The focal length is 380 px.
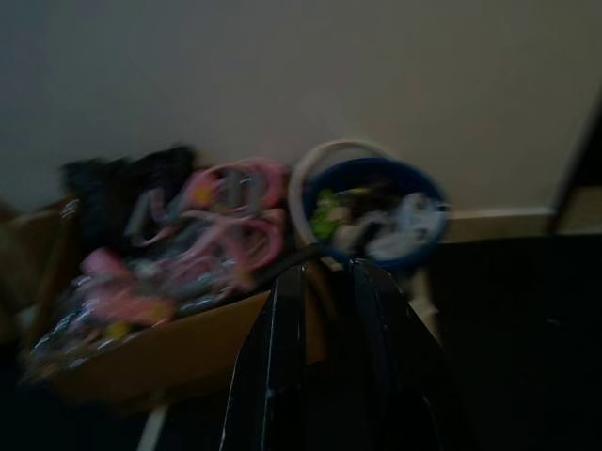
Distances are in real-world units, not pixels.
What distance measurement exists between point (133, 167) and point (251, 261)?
0.38 meters

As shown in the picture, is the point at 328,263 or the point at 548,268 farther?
the point at 548,268

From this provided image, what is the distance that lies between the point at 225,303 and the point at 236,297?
0.075ft

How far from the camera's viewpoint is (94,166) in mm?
842

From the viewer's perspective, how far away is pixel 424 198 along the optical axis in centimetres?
80.3

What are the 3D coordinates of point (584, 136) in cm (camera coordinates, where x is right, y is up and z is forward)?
(60.2, 17.9, 81.6)

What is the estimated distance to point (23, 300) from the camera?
953 millimetres

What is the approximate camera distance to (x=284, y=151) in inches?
35.56

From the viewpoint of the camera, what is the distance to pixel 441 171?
910mm

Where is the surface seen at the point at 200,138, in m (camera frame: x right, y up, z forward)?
(-0.236, 0.191, 0.893)

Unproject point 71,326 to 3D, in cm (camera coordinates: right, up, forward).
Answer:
(-39.0, -17.9, 64.4)

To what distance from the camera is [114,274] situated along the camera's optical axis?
69.8 cm

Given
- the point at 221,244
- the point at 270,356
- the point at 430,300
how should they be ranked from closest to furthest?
1. the point at 270,356
2. the point at 221,244
3. the point at 430,300

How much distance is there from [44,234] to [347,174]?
30.19 inches

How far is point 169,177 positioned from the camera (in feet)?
2.81

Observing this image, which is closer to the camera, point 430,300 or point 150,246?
point 150,246

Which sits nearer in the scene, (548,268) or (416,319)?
(416,319)

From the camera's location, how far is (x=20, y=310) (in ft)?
3.15

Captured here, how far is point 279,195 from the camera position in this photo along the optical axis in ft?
2.66

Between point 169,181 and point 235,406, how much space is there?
33.05 inches

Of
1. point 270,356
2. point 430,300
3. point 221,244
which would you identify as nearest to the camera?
point 270,356

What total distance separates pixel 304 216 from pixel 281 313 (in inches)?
28.00

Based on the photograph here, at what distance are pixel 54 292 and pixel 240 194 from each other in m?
0.41
